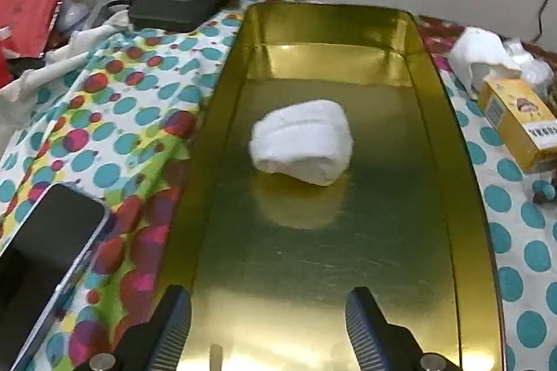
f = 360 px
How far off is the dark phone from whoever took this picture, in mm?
208
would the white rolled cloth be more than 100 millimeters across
Nope
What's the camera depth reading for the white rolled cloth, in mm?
205
